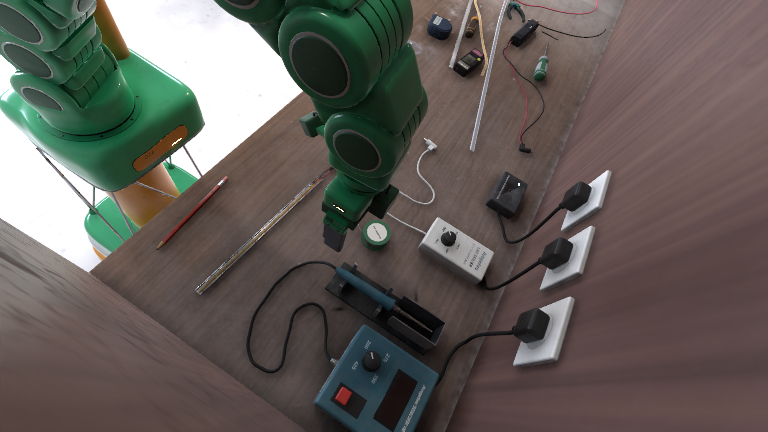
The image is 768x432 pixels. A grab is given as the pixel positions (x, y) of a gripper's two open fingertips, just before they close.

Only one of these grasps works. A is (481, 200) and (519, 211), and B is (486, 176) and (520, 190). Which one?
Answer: A

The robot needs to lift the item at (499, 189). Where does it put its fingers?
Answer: [[481, 201], [516, 215]]

